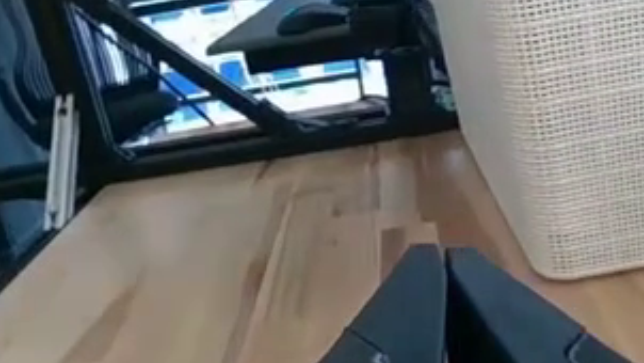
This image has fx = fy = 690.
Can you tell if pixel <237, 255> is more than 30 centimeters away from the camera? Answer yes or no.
yes
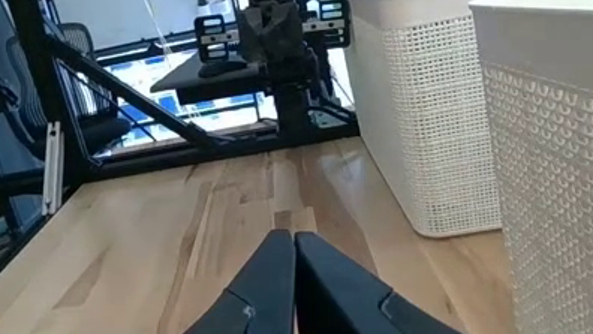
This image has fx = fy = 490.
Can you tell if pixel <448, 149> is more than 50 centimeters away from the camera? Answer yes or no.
no
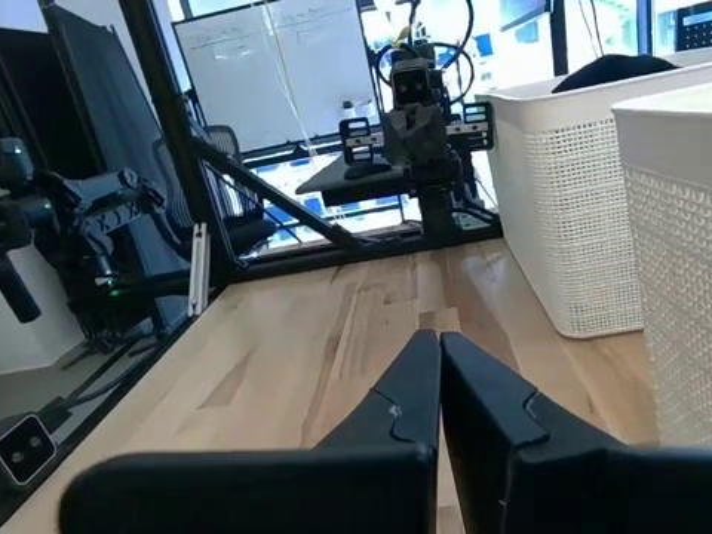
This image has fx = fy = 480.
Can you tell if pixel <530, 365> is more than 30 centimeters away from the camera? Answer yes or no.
yes
